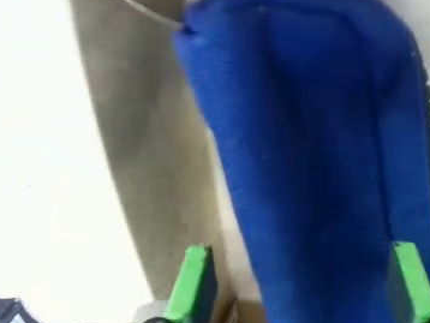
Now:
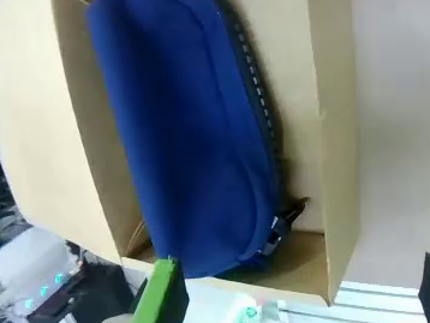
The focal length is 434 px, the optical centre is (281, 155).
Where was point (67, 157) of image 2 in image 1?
[99, 272]
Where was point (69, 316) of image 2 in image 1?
[17, 317]
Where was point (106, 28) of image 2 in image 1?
[229, 82]
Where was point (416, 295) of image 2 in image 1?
out of view
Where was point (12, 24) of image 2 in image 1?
out of view
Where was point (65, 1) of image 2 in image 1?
[97, 5]
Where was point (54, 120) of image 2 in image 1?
[70, 217]
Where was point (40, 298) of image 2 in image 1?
out of view
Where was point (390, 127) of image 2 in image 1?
out of view
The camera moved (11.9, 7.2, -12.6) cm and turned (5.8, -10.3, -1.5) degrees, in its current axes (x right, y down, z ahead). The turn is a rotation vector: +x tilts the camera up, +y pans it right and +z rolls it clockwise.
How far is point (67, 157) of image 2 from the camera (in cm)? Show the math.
In image 1: (99, 272)
Lens distortion: too large to triangulate
Depth: about 32.4 cm
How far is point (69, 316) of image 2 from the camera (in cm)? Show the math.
In image 1: (17, 317)
Lens distortion: too large to triangulate
Depth: about 165.5 cm
